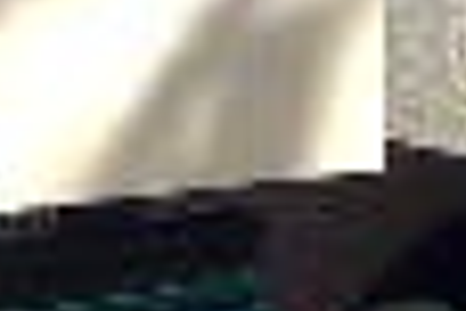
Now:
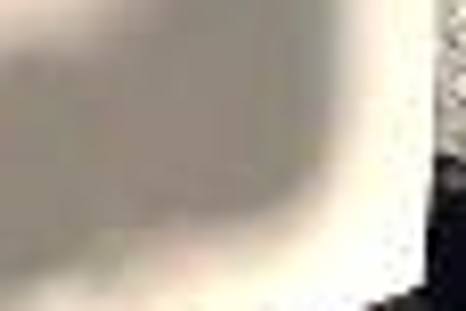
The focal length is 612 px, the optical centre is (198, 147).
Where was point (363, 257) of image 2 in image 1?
[334, 132]
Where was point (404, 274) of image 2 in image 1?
[370, 154]
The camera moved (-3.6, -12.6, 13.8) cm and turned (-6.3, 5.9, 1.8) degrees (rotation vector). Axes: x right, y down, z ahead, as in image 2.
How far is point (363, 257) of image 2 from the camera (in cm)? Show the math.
In image 1: (334, 132)
Lens distortion: small
Corrected for the turn = (334, 132) rotated by (6.3, -5.9, -1.8) degrees = (268, 62)
Parallax in y = 62 - 257 = -195 px
Pixels from centre = 62 - 147 = -85 px
Depth = (focal length × move down - pixels from centre × move ahead) / parallax = (612 × (-12.6) - (-85) × 13.8) / (-195) = (-7711.2 - (-1173)) / (-195) = -6538.2 / (-195) = 33.5 cm
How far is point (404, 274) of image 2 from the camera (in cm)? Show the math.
In image 1: (370, 154)
Lens distortion: too large to triangulate
Depth ≈ 34.8 cm
